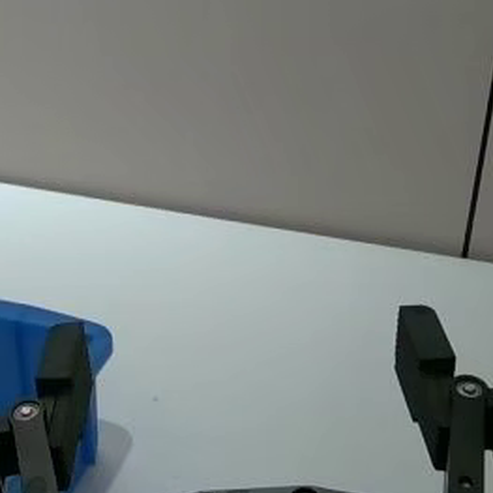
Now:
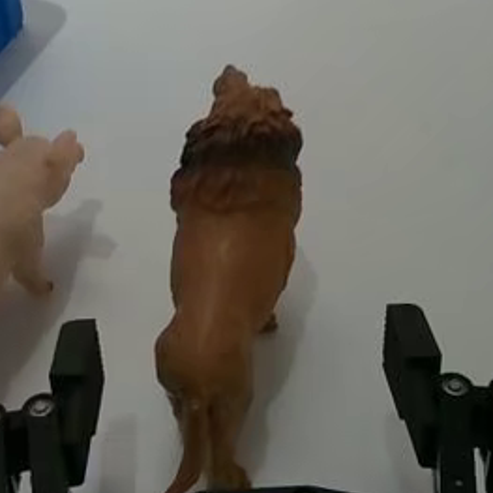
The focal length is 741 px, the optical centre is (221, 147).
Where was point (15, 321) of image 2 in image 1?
out of view
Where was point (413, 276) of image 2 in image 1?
out of view
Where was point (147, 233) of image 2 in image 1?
out of view
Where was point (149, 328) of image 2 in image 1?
out of view
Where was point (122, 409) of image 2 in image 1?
out of view
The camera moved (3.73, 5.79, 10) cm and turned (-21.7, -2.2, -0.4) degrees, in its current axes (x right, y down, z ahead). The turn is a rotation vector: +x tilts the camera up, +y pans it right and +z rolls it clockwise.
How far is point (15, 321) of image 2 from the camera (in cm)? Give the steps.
Same point in image 1: out of view, so can't triangulate
Depth by eye ≈ 21.9 cm
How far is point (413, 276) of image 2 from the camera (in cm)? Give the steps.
Same point in image 1: out of view, so can't triangulate
Depth by eye ≈ 23.3 cm
